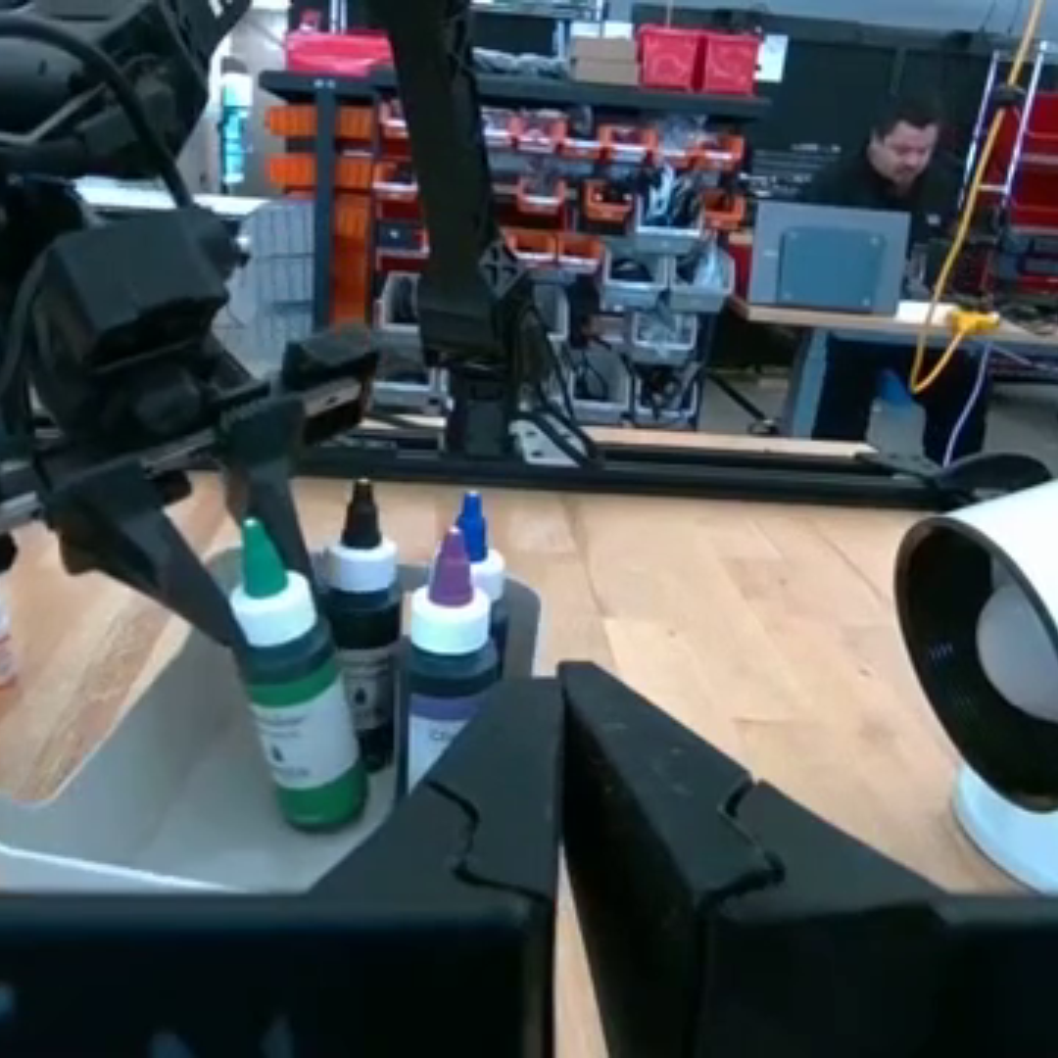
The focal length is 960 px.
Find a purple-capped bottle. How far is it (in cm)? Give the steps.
Position in the image: (454, 656)
Edges: (410, 658), (498, 662)
Span in the image = √((498 − 410)² + (662 − 658)²) = 88 px
Real span ≈ 3.0 cm
Distance from the camera = focal length × real span / span in the image = 960 × 3.0 / 88 = 32.7 cm
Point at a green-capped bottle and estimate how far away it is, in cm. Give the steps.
Position in the image: (286, 659)
Edges: (248, 520), (334, 826)
Span in the image = √((334 − 248)² + (826 − 520)²) = 318 px
Real span ≈ 11.3 cm
Distance from the camera = focal length × real span / span in the image = 960 × 11.3 / 318 = 34.1 cm
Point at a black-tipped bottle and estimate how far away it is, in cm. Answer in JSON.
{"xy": [362, 559], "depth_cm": 34.9}
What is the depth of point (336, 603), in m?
0.352
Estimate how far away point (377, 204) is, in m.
2.313
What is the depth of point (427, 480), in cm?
72.2
